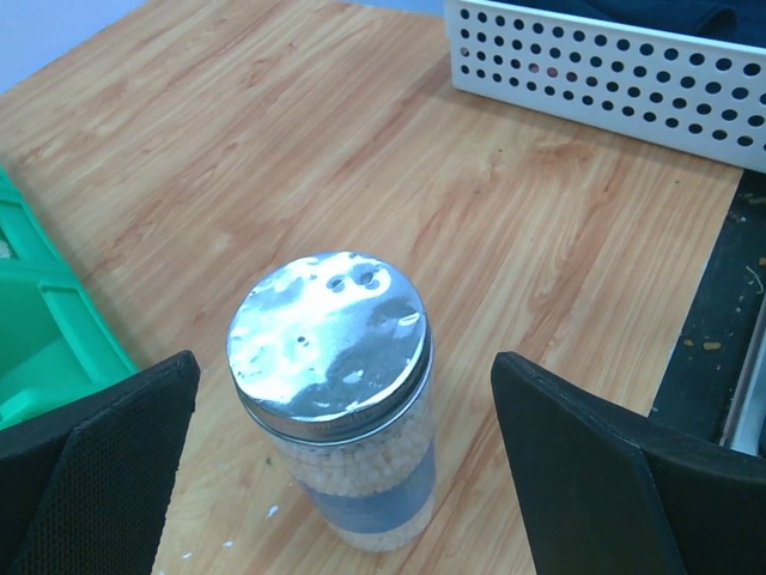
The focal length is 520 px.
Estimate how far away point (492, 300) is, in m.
0.32
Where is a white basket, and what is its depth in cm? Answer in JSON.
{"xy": [741, 104], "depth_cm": 31.8}
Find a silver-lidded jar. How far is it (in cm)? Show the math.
Position in the image: (328, 334)
Endpoints: (243, 403), (428, 399)
Size in pixels = sqrt((428 - 243)**2 + (403 - 399)**2) = 185 px
True size ~ 5.1 cm
Depth = focal length * true size / size in pixels = 520 * 5.1 / 185 = 14.3 cm
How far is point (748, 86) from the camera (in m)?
0.31
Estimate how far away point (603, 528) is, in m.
0.09
